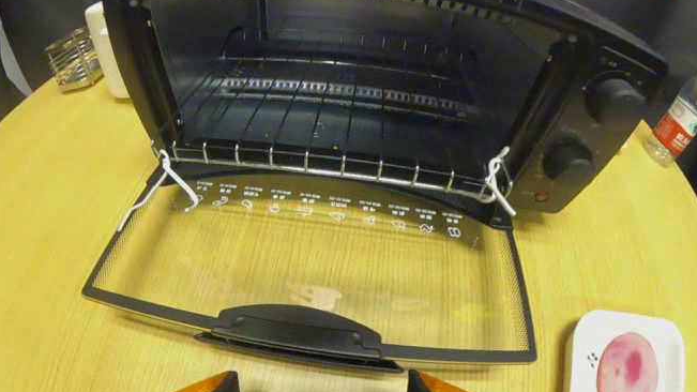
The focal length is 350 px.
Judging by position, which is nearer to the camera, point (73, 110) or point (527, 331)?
point (527, 331)

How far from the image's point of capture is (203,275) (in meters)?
0.22

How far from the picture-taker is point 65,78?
1.276 ft

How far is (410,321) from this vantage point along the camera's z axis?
20.3 cm

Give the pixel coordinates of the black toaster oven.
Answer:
[387, 73]

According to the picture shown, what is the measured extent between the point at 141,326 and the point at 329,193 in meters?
0.19

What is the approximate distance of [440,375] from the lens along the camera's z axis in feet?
0.57

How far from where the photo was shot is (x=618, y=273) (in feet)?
0.80

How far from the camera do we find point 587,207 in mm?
303

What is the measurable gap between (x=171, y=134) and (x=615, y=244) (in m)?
0.42

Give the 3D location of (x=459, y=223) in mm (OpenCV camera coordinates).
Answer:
(92, 24, 273)

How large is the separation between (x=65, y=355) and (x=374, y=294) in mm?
229

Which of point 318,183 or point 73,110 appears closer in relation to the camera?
point 318,183

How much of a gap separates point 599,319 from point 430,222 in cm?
17.1

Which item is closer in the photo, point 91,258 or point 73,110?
point 91,258

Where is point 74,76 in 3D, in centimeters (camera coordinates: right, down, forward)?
(-43.8, -24.9, 39.4)

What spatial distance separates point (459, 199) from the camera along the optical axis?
240 mm

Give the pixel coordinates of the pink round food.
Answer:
(624, 374)

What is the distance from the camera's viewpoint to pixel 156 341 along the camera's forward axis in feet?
0.58
